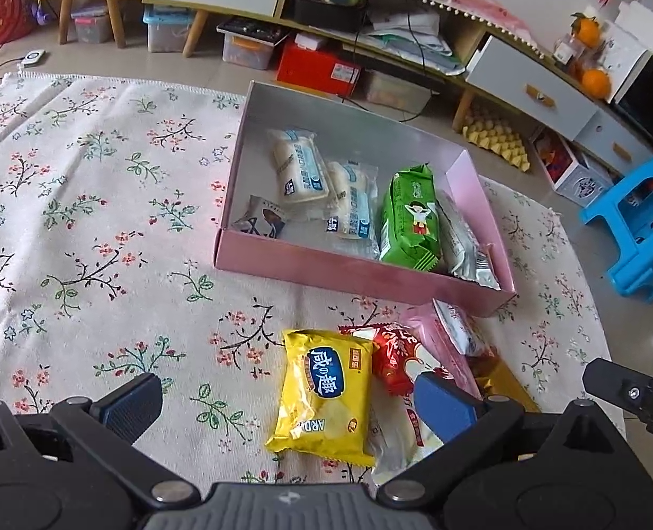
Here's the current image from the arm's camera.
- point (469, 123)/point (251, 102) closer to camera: Point (251, 102)
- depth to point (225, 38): 37.7 inches
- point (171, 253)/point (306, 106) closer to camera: Point (171, 253)
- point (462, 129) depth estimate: 46.5 inches
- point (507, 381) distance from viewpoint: 11.6 inches
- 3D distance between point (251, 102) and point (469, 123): 41.2 inches
